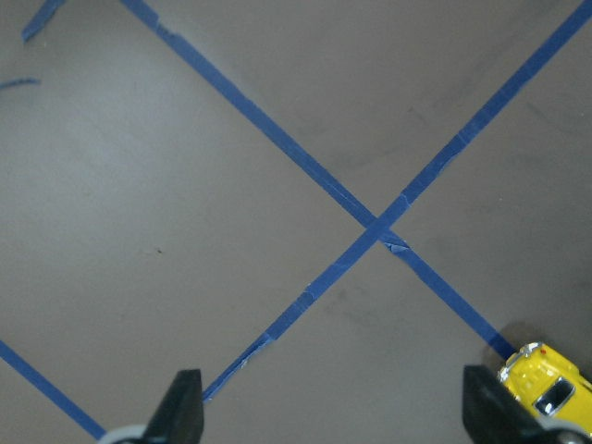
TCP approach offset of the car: 0.101 meters
